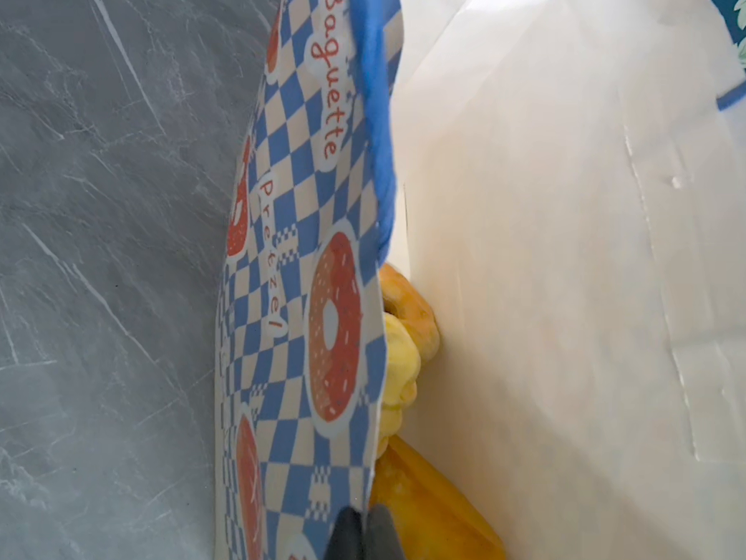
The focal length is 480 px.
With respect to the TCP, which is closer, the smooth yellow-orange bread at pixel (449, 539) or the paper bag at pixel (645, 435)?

the paper bag

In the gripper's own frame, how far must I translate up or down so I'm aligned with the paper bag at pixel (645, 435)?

down by 5.2 cm

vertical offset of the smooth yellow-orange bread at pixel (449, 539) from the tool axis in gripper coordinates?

down by 14.5 cm

